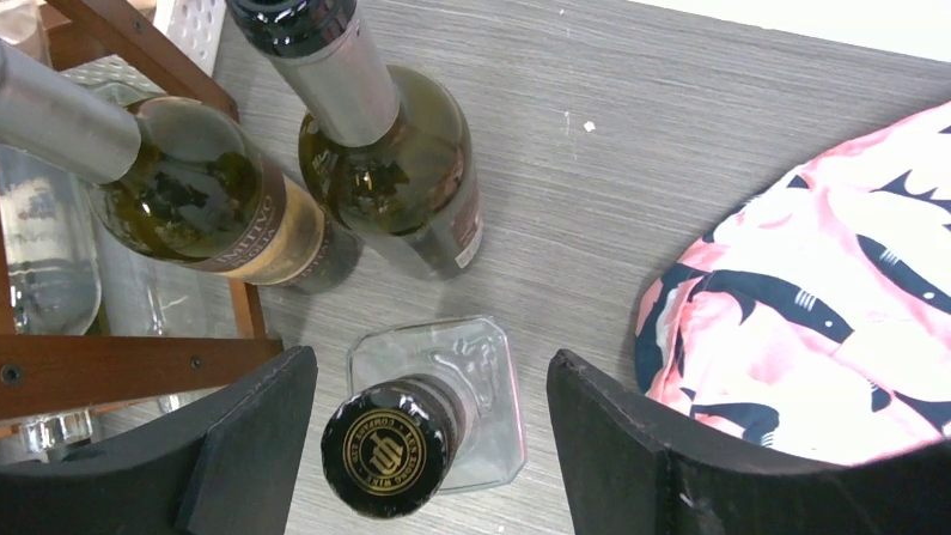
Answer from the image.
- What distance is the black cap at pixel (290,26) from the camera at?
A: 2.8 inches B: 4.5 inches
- B
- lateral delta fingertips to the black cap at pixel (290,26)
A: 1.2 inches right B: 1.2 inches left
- B
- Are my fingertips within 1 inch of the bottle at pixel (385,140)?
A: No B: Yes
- A
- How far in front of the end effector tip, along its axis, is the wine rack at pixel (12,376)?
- 0.3 inches
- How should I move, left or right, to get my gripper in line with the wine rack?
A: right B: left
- B
